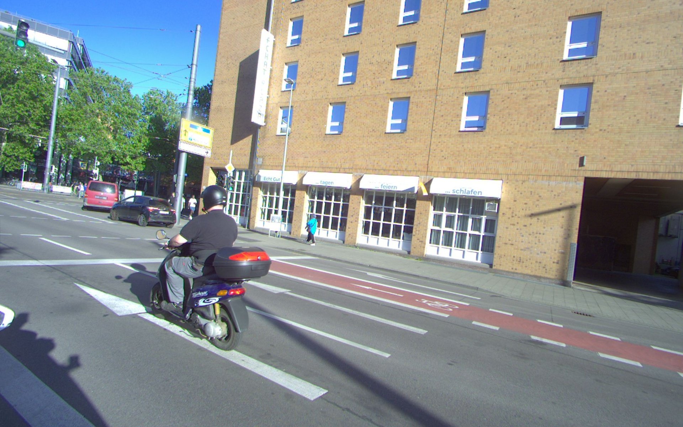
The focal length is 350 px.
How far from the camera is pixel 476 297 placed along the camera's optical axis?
391 inches

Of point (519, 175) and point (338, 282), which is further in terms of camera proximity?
point (519, 175)

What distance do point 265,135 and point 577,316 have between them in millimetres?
19597

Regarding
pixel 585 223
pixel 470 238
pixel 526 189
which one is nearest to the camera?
pixel 526 189

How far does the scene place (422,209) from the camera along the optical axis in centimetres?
1736

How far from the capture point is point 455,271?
14731 mm

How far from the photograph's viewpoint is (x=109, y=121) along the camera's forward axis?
61129mm

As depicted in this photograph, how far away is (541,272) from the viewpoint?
14.6 meters

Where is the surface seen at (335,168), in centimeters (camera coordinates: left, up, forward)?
(43, 299, 2014)

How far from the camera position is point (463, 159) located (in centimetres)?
1650

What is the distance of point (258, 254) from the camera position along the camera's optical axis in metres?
3.37

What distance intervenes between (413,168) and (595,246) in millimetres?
16535

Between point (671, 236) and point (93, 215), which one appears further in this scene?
point (671, 236)

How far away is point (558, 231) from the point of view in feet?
47.2

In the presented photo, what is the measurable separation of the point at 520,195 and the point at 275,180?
13.8 meters

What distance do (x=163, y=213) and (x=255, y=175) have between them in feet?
22.4

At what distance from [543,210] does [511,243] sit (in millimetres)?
1834

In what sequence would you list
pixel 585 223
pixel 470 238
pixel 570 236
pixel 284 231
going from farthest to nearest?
pixel 585 223, pixel 284 231, pixel 470 238, pixel 570 236

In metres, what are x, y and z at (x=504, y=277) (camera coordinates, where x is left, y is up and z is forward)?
(-6.73, -2.17, 14.66)

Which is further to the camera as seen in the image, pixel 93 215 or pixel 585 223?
pixel 585 223

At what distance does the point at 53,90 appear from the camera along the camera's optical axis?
49.4 m

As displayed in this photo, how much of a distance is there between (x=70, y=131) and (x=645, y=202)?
69.0 meters

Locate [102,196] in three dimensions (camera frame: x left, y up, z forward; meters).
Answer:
(15.35, 1.60, 22.42)
